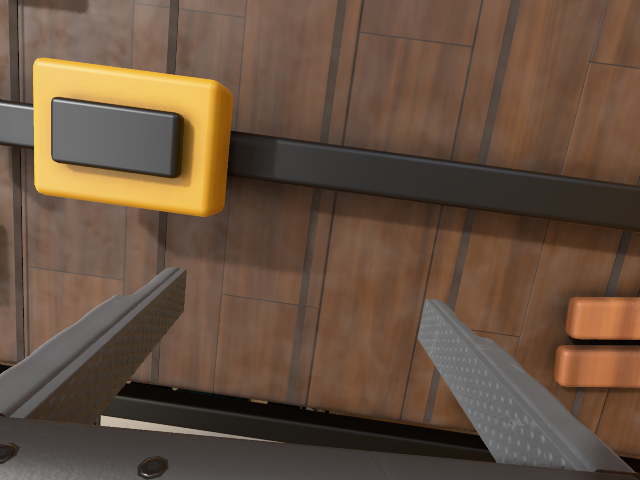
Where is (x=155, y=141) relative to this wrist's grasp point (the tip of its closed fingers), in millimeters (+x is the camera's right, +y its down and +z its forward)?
(-141, -124, 135)

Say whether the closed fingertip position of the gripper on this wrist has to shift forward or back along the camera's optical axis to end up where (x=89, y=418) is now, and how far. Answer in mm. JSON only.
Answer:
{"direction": "back", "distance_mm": 94}

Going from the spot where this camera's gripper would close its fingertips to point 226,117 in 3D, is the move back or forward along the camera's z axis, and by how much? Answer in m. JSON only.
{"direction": "forward", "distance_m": 0.169}

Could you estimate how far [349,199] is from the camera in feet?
1.516

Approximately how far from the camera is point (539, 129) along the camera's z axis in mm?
437

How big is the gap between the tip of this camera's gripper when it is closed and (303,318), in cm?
29.5

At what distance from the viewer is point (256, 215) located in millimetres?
471

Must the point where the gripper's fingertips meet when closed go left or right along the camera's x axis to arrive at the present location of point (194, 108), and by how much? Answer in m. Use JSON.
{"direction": "left", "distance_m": 0.108}

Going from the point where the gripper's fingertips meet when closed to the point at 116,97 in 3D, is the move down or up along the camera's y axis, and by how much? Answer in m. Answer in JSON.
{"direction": "up", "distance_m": 0.167}

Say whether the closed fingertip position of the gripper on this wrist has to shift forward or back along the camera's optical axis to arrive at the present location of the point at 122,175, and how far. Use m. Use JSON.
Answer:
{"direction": "forward", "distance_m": 0.157}

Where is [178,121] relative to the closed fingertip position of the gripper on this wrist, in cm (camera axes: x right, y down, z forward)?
(-12.0, -14.2, 13.4)

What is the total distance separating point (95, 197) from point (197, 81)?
0.496 ft

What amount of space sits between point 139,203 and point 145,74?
4.70 inches

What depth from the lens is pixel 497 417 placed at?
0.127 m

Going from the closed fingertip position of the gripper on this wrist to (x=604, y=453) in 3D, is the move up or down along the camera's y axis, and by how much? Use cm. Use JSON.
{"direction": "down", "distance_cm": 2.1}

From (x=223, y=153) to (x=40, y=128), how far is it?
17.0cm

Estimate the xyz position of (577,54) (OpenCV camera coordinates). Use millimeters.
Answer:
(288, -207, 421)

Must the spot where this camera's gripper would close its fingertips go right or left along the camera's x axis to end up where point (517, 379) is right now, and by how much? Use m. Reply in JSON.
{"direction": "right", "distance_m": 0.076}

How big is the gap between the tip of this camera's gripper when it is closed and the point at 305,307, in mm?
289

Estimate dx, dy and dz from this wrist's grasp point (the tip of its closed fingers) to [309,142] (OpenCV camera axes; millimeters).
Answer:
(-4, -141, 202)
